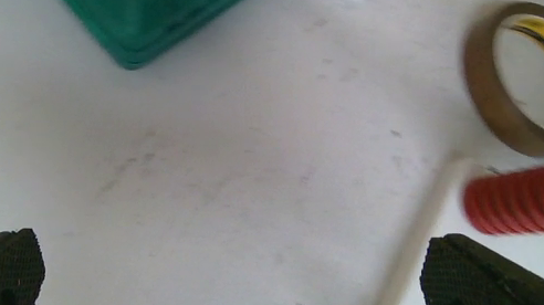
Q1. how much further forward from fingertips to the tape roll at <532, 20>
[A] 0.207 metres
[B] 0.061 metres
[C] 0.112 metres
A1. A

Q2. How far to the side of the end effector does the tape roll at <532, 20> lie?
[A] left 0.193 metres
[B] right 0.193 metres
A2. B

